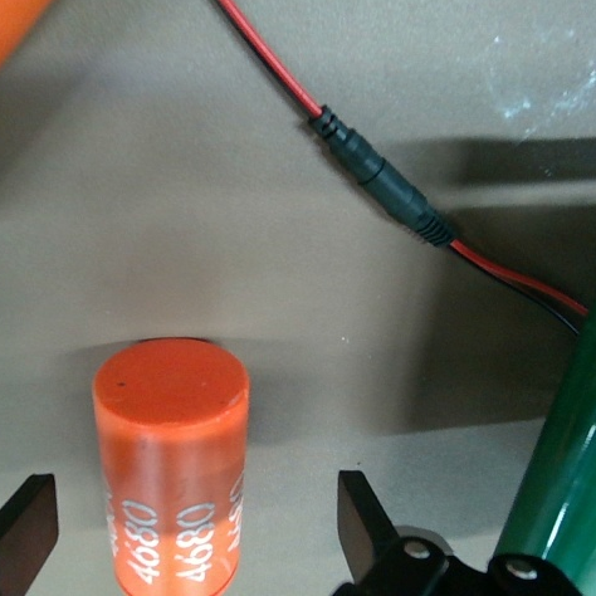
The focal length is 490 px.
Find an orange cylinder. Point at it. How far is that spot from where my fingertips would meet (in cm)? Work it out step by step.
Where the fingertips would meet: at (199, 483), depth ≈ 16.4 cm
Orange cylinder: at (169, 395), depth ≈ 13.9 cm
Ahead = object depth − fingertip depth = 13.9 − 16.4 = -2.5 cm
Right of the fingertips ≈ -0.7 cm
Down from the fingertips ≈ -3.5 cm
Distance = √(ahead² + right² + down²) = √((-2.5)² + (-0.7)² + (-3.5)²) = 4.4 cm
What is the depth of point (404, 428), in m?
0.198
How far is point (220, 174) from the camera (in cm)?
14.2
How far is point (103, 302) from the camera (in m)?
0.155
